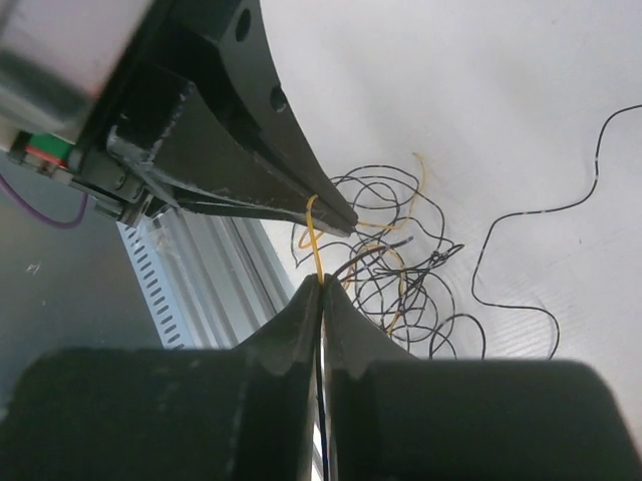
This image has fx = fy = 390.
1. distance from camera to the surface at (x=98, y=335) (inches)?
roughly 17.9 inches
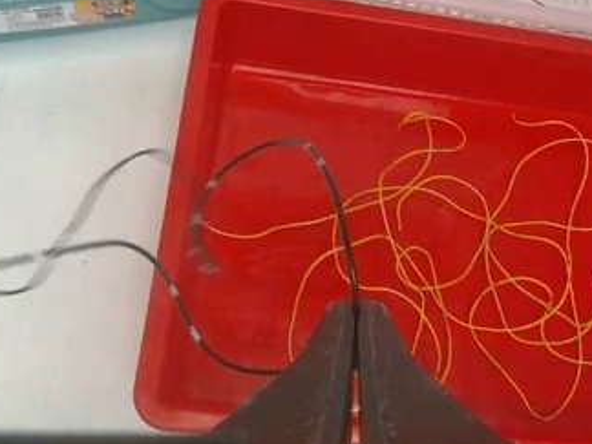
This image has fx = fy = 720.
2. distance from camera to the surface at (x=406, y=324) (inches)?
roughly 19.4 inches
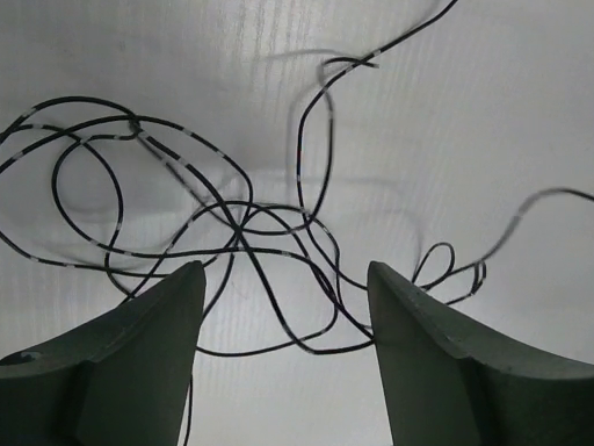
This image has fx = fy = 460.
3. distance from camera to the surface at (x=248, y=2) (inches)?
roughly 5.8 inches
